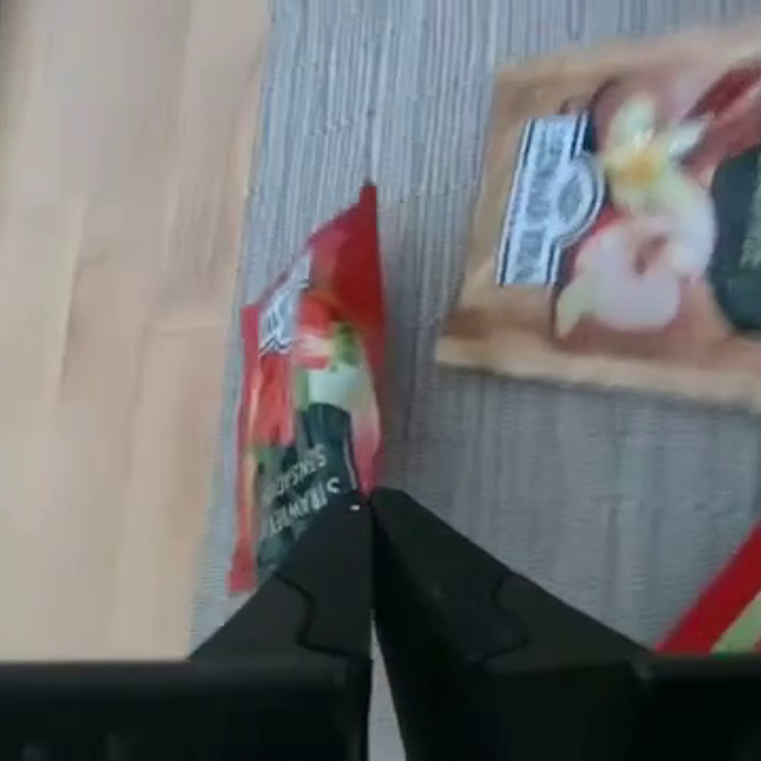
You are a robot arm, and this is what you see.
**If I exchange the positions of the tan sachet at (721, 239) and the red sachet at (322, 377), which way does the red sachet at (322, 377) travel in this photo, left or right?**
right

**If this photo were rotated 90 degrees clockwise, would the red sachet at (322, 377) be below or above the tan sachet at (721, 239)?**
above

